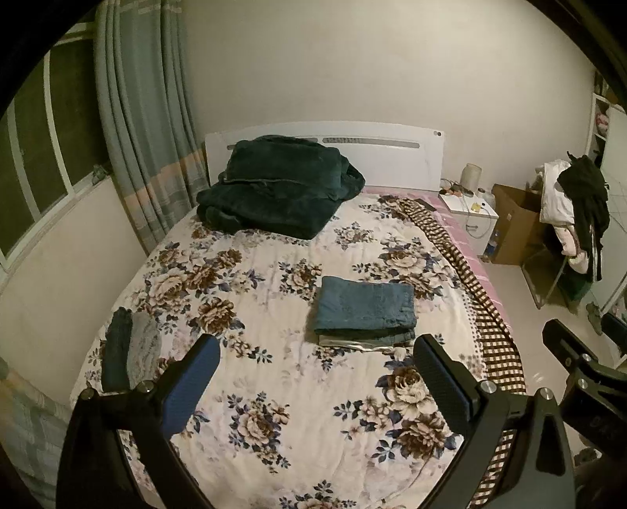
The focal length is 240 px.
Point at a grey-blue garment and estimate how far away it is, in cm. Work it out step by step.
Position in the image: (353, 310)
Endpoints: (318, 305), (415, 315)
Span in pixels = √((415 − 318)² + (315 − 305)²) = 98 px
True span ≈ 31.4 cm
Distance from the camera = focal length × true span ÷ span in pixels = 240 × 31.4 ÷ 98 = 76.9 cm
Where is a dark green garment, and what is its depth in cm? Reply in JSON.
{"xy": [279, 184], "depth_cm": 126.4}
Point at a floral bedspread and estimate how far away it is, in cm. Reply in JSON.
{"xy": [294, 423], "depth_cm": 58.0}
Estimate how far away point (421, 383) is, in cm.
63.4
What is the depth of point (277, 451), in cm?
51.7
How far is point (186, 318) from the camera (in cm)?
84.6
